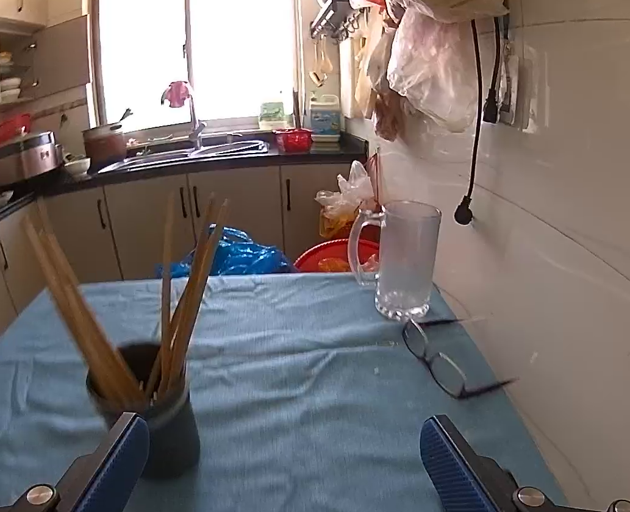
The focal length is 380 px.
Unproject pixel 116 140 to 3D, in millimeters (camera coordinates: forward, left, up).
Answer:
(1631, 971, 616)

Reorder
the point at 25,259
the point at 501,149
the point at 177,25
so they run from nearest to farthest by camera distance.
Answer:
1. the point at 501,149
2. the point at 25,259
3. the point at 177,25

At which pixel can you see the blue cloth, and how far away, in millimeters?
[322, 503], 251 millimeters

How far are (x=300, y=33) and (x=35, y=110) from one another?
4.973 feet

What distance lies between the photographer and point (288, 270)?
84.9 cm

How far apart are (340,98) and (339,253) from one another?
102.9 centimetres

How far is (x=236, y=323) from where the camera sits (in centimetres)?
48.9

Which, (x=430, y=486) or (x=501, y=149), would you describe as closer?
(x=430, y=486)

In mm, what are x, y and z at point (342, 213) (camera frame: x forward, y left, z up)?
(1266, -93, 144)

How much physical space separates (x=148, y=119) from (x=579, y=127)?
202.3 centimetres

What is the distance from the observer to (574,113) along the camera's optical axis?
38.3cm

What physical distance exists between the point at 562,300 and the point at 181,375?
0.48 metres

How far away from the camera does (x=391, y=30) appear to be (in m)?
0.81

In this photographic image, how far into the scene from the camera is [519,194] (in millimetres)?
532

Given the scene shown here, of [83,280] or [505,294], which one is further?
[83,280]

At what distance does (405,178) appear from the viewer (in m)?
1.05

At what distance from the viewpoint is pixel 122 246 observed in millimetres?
1465

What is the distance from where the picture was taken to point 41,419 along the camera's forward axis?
29.8cm
